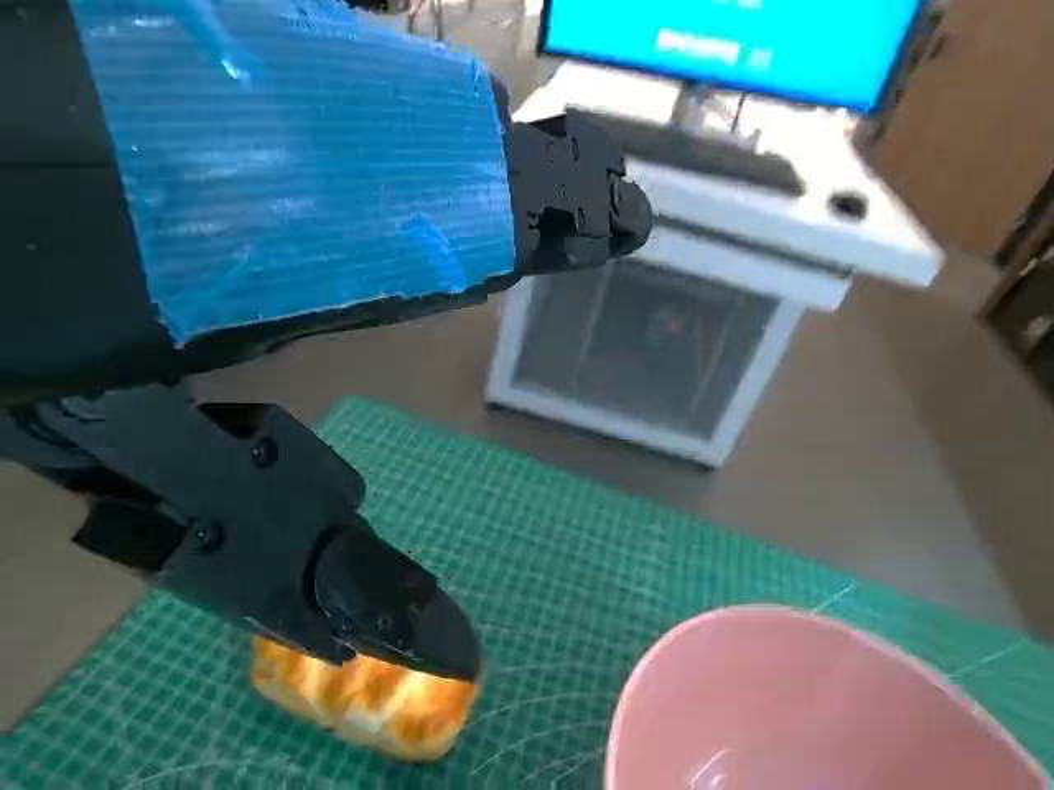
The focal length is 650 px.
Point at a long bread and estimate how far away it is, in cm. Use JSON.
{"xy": [371, 706], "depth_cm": 28.5}
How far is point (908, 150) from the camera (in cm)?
293.0
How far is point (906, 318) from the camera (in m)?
2.83
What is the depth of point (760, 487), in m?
1.70
